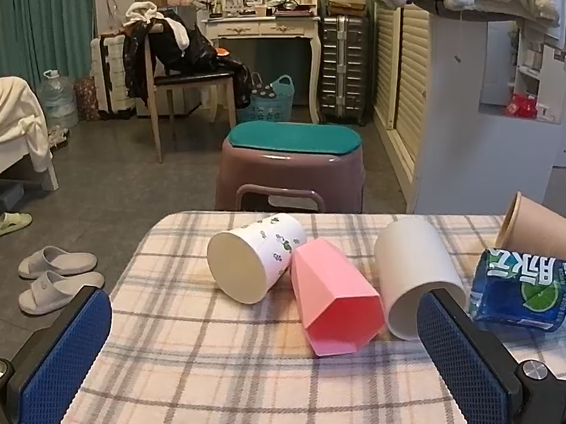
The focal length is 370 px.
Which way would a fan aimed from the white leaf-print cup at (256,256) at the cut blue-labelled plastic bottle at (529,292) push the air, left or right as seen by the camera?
right

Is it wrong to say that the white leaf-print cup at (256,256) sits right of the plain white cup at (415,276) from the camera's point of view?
yes

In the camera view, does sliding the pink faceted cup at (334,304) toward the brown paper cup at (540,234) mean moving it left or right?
right

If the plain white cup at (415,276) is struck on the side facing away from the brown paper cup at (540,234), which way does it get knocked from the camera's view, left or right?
right

